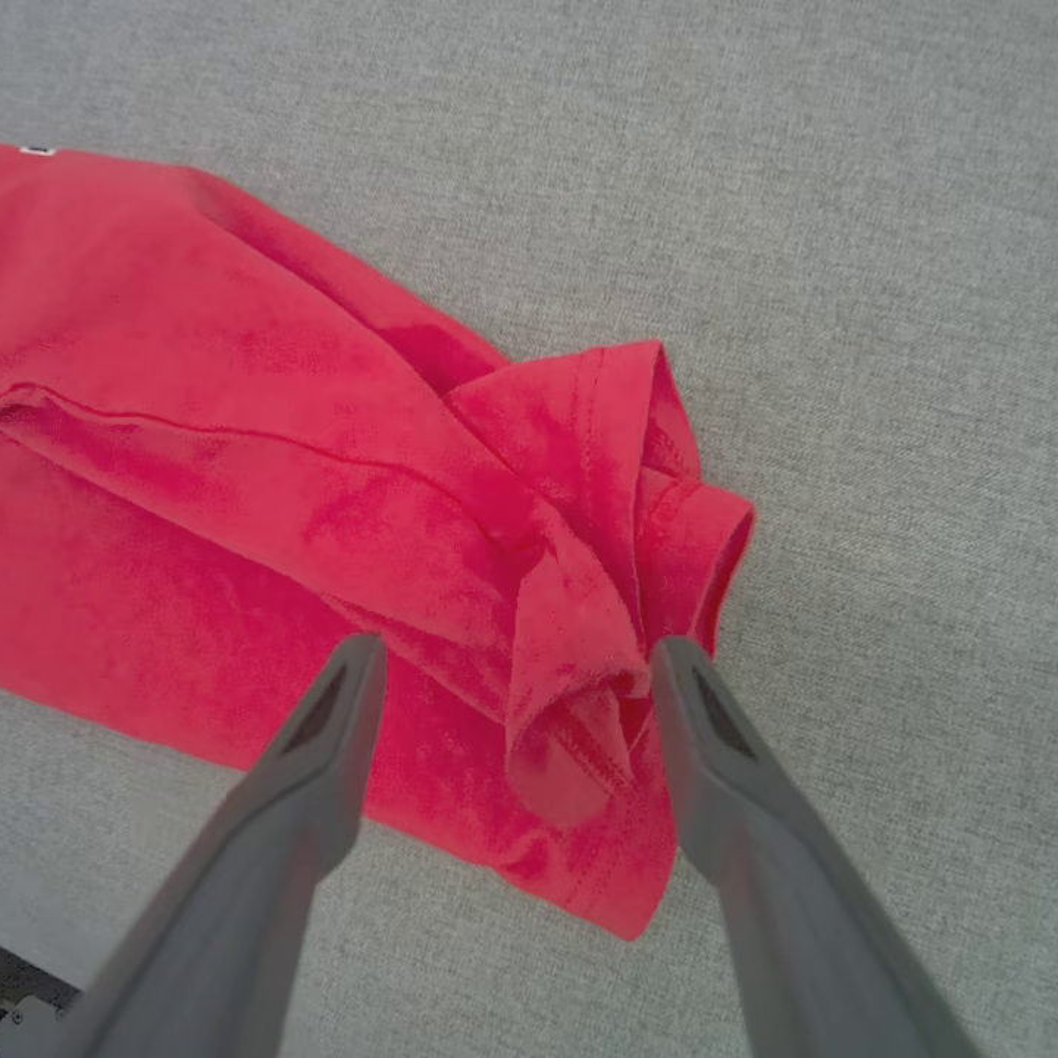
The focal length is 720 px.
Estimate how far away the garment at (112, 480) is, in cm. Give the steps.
Real span: about 15.1 cm
Edges: (35, 699), (219, 180)
Span in pixels = sqrt((219 - 35)^2 + (699 - 180)^2) = 551 px
Depth = focal length * real span / span in pixels = 720 * 15.1 / 551 = 19.7 cm
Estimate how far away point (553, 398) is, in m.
0.159
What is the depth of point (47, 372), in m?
0.183
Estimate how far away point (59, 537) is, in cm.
19.7
